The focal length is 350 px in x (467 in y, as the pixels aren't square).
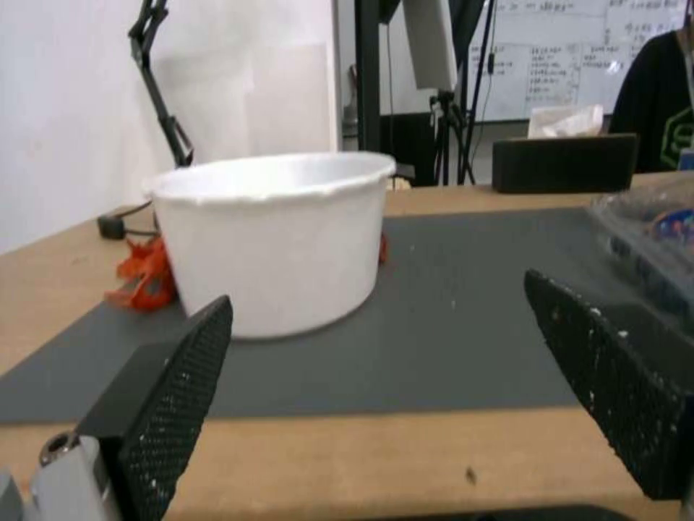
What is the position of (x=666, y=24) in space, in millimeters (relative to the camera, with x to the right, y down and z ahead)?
(2099, -1179, 2295)

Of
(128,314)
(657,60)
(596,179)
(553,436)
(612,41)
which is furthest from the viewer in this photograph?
(612,41)

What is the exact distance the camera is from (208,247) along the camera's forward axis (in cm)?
24.9

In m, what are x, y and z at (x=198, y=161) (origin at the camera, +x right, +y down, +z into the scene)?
(-0.326, -0.168, 0.774)

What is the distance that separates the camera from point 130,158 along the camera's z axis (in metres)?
0.763

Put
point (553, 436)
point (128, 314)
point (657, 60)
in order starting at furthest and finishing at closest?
point (657, 60) → point (128, 314) → point (553, 436)

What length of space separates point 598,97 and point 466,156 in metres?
1.197

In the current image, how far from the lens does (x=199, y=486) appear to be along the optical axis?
0.562ft

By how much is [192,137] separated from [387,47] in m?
2.094

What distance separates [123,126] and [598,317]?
882mm

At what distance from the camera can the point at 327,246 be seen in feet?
0.854

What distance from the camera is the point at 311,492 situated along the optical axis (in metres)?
0.165

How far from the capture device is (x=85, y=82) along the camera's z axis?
0.722 metres

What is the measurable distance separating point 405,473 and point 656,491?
114 millimetres

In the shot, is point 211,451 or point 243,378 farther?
point 243,378

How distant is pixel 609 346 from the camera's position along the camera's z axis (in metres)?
0.081

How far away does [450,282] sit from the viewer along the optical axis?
1.146ft

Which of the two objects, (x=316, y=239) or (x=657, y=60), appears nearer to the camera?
(x=316, y=239)

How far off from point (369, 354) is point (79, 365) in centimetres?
21.9

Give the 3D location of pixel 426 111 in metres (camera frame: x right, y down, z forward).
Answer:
(0.594, -0.853, 2.623)

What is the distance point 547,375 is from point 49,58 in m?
0.953

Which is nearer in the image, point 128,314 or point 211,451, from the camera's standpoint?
point 211,451

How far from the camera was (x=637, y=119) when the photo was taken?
162.0 centimetres
